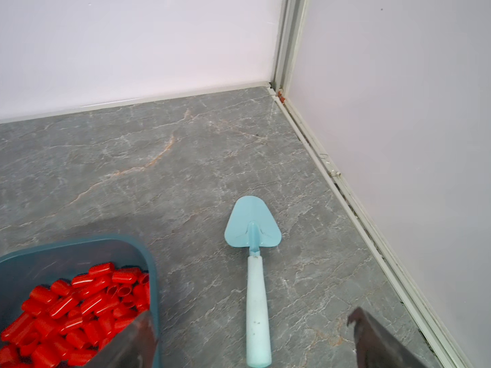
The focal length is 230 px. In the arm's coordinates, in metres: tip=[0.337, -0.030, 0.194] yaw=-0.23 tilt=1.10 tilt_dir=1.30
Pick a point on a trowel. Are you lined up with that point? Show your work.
Trowel: pixel (254, 280)
Where the gripper would land if lowered straight down: (240, 356)
Offset right in the image ≈ 0.012 m
Offset up in the image ≈ 0.066 m
Image right, in the arm's axes = (cos(yaw), sin(yaw)) = (cos(-0.23), sin(-0.23)) = (0.974, -0.228)
Image up, in the arm's axes = (-sin(yaw), cos(yaw)) = (0.228, 0.974)
Move = offset right × image right + offset up × image up = 0.012 × (0.974, -0.228) + 0.066 × (0.228, 0.974) = (0.027, 0.062) m
Goal = tip + move = (0.337, -0.030) + (0.027, 0.062) = (0.364, 0.032) m
Distance to move = √(0.027² + 0.062²) = 0.068 m
Lined up (within 0.02 m)? 0.068 ≥ 0.02, so no
